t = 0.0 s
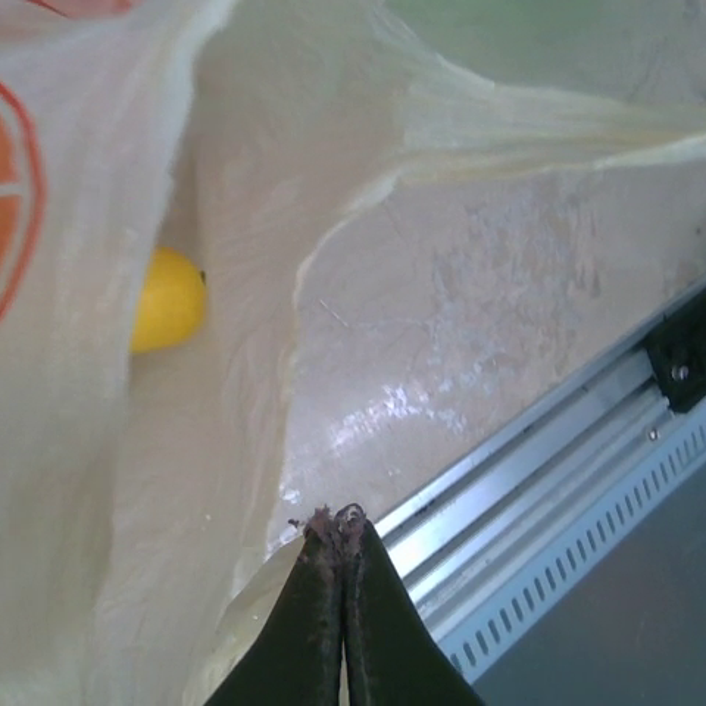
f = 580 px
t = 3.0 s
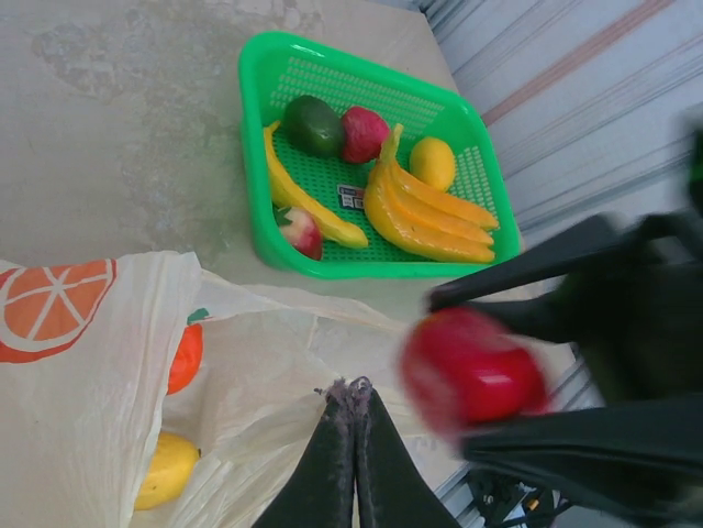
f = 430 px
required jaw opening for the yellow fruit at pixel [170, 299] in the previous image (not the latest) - 2.9 cm
